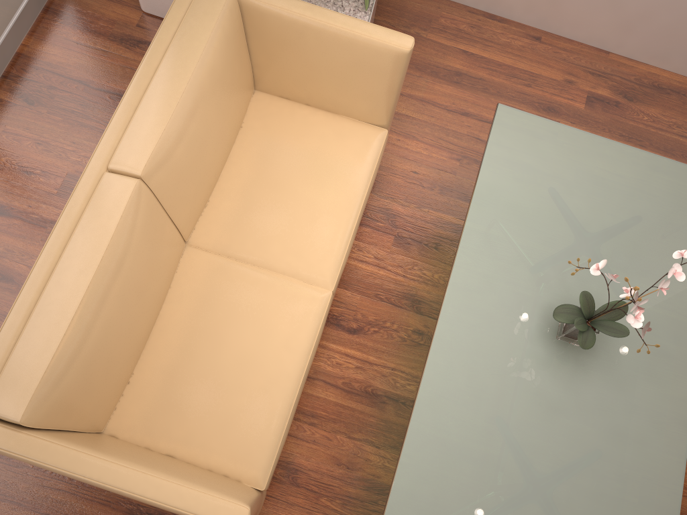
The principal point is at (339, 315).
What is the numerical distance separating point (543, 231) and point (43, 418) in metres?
1.79

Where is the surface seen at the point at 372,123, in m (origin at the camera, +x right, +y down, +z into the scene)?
(0.14, -0.80, 2.48)

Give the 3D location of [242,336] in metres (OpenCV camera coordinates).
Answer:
(-0.35, 0.08, 2.13)

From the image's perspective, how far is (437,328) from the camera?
2.06 m

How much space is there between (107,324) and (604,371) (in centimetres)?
166

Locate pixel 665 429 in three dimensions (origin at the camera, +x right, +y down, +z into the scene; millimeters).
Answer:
(1112, 391, 2021)

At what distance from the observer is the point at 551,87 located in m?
3.11

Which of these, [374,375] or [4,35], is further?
[4,35]

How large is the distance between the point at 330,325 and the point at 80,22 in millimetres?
2005

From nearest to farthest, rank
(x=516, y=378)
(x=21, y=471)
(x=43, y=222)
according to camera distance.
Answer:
(x=516, y=378) → (x=21, y=471) → (x=43, y=222)

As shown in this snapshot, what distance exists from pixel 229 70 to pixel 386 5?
1.45 m

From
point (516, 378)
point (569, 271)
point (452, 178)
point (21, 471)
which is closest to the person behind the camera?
point (516, 378)

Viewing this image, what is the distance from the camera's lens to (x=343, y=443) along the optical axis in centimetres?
247

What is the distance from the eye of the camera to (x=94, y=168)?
1.87 m

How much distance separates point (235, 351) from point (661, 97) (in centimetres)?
266

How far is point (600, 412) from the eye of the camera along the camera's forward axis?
202 centimetres

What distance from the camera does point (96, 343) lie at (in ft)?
5.85

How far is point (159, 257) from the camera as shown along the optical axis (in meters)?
2.02

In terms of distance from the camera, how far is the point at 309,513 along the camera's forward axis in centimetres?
238

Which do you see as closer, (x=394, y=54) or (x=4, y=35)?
(x=394, y=54)

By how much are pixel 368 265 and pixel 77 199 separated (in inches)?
51.2

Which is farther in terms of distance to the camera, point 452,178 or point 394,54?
point 452,178

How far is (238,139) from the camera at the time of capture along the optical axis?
2397mm
